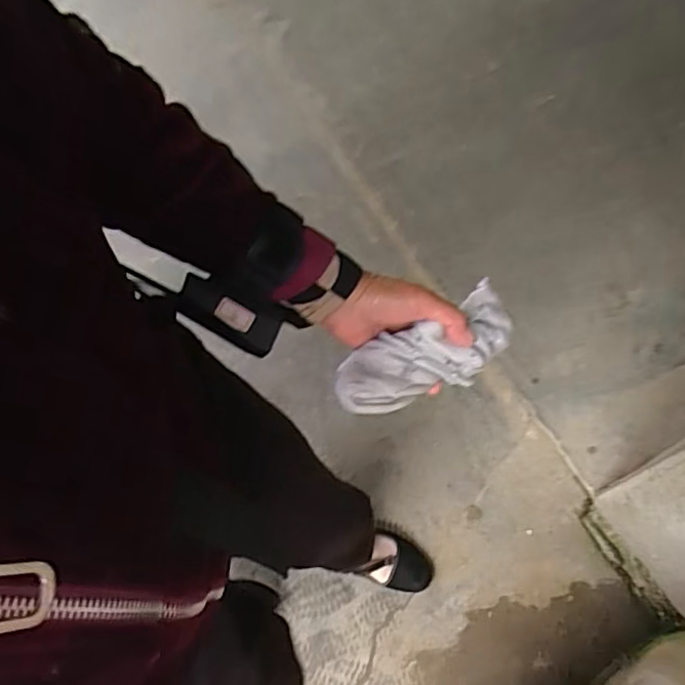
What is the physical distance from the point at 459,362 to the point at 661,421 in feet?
2.552

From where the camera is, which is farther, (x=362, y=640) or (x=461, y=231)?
(x=461, y=231)

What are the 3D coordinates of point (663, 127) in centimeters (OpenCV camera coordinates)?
(74.8, -49.6, 132.2)

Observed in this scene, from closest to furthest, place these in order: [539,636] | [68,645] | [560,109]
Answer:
[68,645], [539,636], [560,109]

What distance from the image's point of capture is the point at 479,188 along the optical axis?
4.212 ft

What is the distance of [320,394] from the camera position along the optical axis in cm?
120.2

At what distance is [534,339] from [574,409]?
166 millimetres

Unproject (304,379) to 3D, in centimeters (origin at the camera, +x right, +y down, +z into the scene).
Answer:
(-7.4, 8.0, 122.3)

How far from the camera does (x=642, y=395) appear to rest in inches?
42.18

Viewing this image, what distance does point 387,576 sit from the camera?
40.28 inches

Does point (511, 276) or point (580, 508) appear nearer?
point (580, 508)

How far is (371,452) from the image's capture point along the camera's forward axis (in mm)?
1142

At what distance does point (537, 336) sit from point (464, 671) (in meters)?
0.660

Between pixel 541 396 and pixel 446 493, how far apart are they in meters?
0.269

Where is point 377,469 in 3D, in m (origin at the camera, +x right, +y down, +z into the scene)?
(0.073, 0.251, 1.129)

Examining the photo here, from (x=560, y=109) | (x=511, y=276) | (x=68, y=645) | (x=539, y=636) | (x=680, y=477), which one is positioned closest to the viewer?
(x=68, y=645)

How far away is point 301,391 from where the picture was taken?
121.6 centimetres

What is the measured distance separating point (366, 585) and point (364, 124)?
1.029m

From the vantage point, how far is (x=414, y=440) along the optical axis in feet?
3.757

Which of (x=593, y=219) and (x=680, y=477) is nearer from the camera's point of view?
(x=680, y=477)

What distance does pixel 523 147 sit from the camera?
1384mm

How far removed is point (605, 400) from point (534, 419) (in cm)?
14.3

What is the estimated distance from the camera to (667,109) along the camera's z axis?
4.386ft
